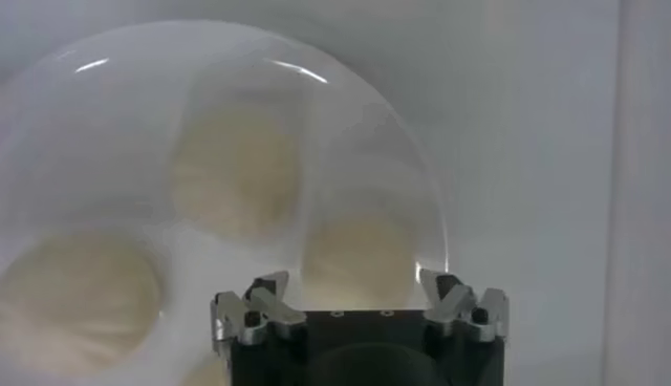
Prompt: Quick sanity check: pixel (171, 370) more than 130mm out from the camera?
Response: Yes.

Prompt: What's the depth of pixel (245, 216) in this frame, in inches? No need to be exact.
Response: 9in.

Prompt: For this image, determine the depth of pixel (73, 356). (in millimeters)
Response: 208mm.

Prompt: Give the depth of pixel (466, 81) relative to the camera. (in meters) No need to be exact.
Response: 0.27m.

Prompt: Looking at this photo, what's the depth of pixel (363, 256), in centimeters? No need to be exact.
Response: 25cm.

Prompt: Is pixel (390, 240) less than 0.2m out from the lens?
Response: No.

